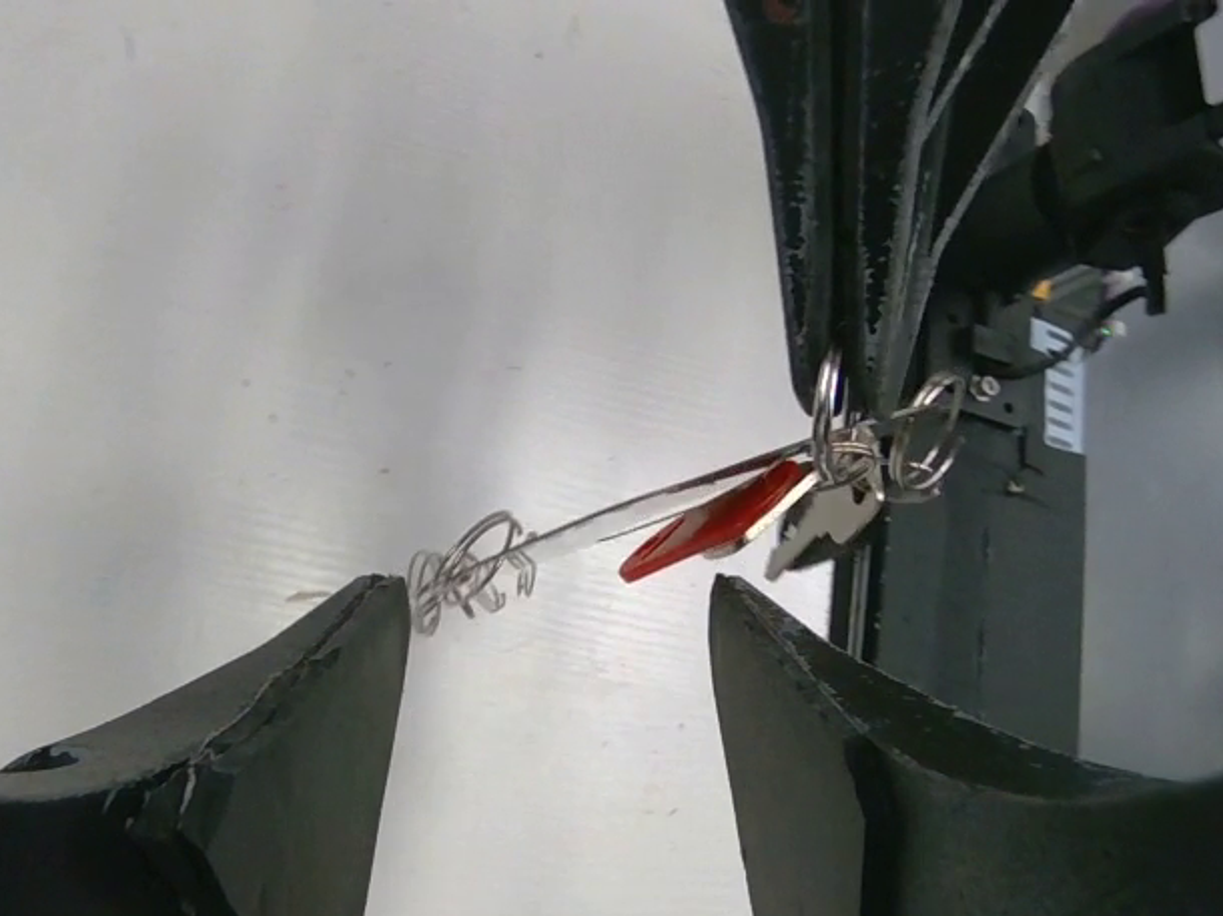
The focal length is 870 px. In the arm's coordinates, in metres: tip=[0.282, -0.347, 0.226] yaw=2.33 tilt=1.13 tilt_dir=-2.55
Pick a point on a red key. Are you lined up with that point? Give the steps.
Red key: pixel (710, 526)
Going straight down, the gripper lands at: (384, 645)
Offset right in the picture ≈ 0.026 m
Offset up in the picture ≈ 0.013 m
Picture right, in the arm's axes = (cos(yaw), sin(yaw)) = (cos(2.33), sin(2.33)) = (-0.688, 0.725)
Picture up, in the arm's axes = (-sin(yaw), cos(yaw)) = (-0.725, -0.688)
Move = offset right × picture right + offset up × picture up = 0.026 × (-0.688, 0.725) + 0.013 × (-0.725, -0.688) = (-0.027, 0.010) m
Target = tip + move = (0.282, -0.347) + (-0.027, 0.010) = (0.255, -0.337) m
Distance to move = √((-0.027)² + 0.010²) = 0.029 m
Lined up (within 0.02 m)? 0.029 ≥ 0.02, so no
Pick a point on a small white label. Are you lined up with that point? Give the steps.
Small white label: pixel (1063, 379)
Going straight down, the gripper lands at: (384, 645)
Offset right in the picture ≈ 0.369 m
Offset up in the picture ≈ 0.152 m
Picture right, in the arm's axes = (cos(yaw), sin(yaw)) = (cos(2.33), sin(2.33)) = (-0.688, 0.725)
Picture up, in the arm's axes = (-sin(yaw), cos(yaw)) = (-0.725, -0.688)
Move = offset right × picture right + offset up × picture up = 0.369 × (-0.688, 0.725) + 0.152 × (-0.725, -0.688) = (-0.364, 0.163) m
Target = tip + move = (0.282, -0.347) + (-0.364, 0.163) = (-0.082, -0.184) m
Distance to move = √((-0.364)² + 0.163²) = 0.399 m
Lined up (within 0.02 m)? 0.399 ≥ 0.02, so no
